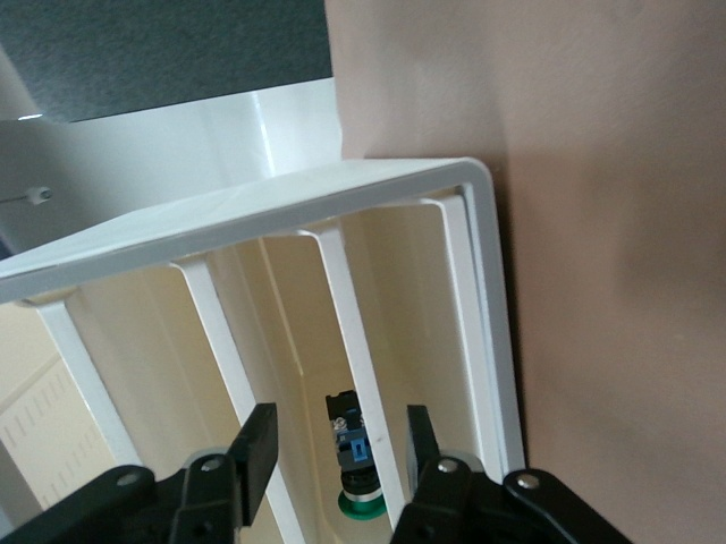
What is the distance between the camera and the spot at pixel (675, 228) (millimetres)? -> about 134 millimetres
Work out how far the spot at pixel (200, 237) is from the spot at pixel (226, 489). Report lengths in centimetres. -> about 13.1 centimetres
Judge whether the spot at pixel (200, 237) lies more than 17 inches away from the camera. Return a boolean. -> false
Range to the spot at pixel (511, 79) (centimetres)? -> about 20.1 centimetres
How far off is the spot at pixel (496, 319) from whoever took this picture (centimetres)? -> about 24.6 centimetres
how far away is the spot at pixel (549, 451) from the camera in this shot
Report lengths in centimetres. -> about 25.1 centimetres
